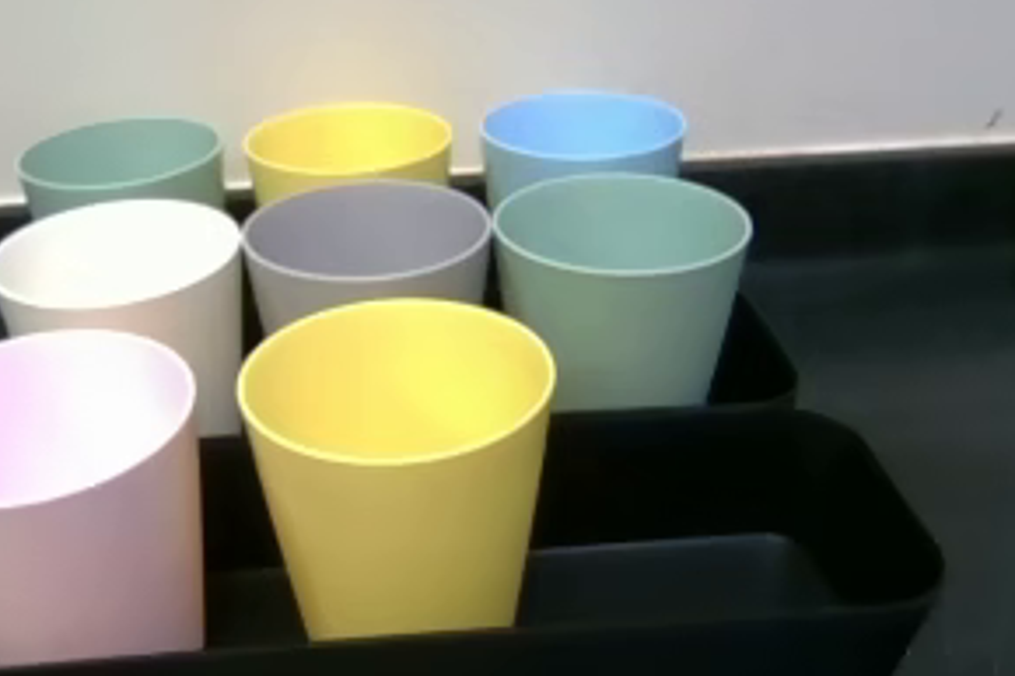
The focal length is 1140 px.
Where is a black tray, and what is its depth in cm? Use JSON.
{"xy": [736, 565], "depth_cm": 34.7}
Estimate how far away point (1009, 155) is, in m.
0.518
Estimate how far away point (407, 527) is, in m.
0.263
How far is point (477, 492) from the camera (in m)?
0.262
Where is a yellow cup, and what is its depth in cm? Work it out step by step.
Pixel: (397, 390)
Edge pixels: (390, 299), (416, 630)
Apparent size = √((416 − 390)² + (630 − 299)²) = 332 px
Real size ≈ 8.9 cm
Distance from the camera = focal length × real size ÷ apparent size = 1140 × 8.9 ÷ 332 = 30.6 cm
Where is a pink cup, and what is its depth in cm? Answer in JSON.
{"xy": [29, 446], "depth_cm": 30.5}
